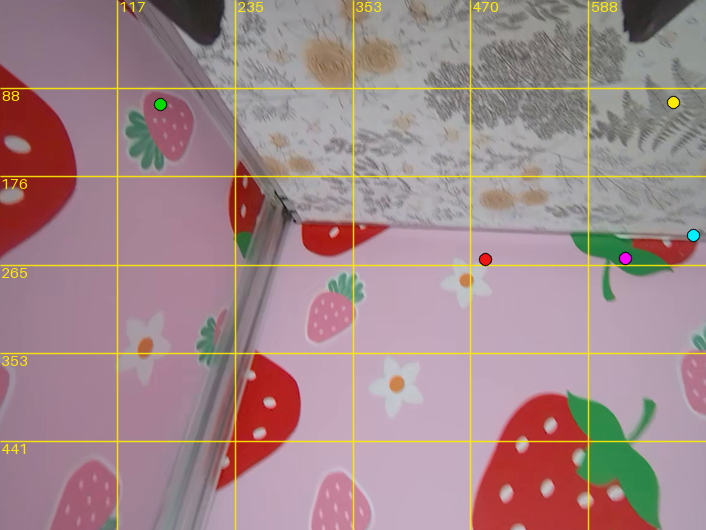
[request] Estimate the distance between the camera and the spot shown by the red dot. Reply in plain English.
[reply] About 51.9 centimeters from the camera.
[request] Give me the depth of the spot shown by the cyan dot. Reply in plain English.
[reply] The camera is 41.8 centimeters from the spot shown by the cyan dot.
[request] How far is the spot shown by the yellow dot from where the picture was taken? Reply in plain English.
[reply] Estimated at 28.8 centimeters.
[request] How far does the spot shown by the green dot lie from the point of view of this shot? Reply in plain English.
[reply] I'd say 42.9 centimeters.
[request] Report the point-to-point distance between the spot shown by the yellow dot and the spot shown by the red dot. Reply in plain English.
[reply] Approximately 27.1 centimeters.
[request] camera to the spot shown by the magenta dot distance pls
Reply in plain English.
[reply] The depth is 46.8 centimeters.
